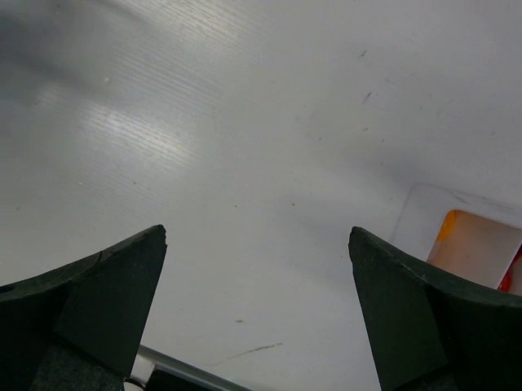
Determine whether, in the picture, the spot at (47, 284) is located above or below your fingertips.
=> Below
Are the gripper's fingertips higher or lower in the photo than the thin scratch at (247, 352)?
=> Higher
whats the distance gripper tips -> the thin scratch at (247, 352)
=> Roughly 0.292 m
